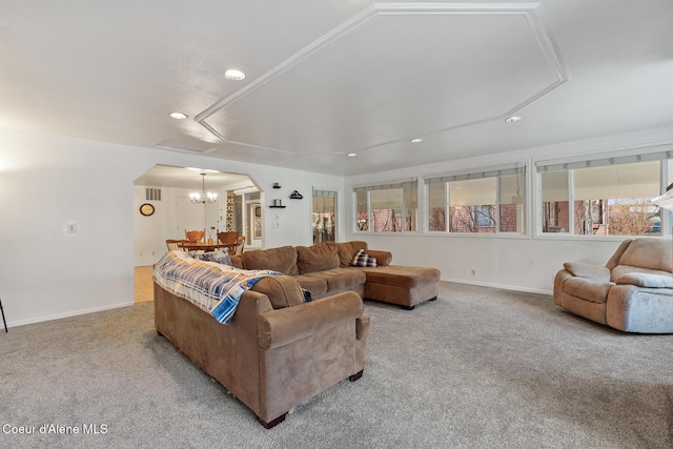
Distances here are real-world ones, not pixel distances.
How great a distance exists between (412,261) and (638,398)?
172 inches

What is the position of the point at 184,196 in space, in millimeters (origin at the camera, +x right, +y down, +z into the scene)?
(-4435, -829, 8992)

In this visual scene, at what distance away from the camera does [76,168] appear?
3.94 metres

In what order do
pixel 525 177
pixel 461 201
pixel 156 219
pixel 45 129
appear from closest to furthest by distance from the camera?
1. pixel 45 129
2. pixel 525 177
3. pixel 461 201
4. pixel 156 219

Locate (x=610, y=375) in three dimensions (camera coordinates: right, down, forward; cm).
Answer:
(202, 111, 227)

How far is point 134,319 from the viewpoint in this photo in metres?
3.71

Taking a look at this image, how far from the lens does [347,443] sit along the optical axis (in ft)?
5.25

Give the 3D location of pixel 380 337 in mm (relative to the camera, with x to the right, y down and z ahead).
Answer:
(435, 1121, 3068)

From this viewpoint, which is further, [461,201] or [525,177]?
[461,201]

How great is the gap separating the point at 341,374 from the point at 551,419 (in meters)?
1.26

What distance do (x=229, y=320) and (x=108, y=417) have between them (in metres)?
0.90

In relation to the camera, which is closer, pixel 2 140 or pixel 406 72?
pixel 406 72

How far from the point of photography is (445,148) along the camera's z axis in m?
4.78

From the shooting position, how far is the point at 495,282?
5.23m

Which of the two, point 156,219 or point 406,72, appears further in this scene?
point 156,219

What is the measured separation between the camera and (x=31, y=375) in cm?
233

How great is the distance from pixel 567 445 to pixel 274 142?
162 inches

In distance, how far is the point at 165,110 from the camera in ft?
9.84

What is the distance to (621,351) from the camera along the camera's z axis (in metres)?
2.68

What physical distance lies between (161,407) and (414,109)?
10.5 feet

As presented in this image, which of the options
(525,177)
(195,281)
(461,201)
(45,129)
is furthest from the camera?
(461,201)

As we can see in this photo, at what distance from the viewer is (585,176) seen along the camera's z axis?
4520 mm

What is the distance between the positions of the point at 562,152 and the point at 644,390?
353 cm
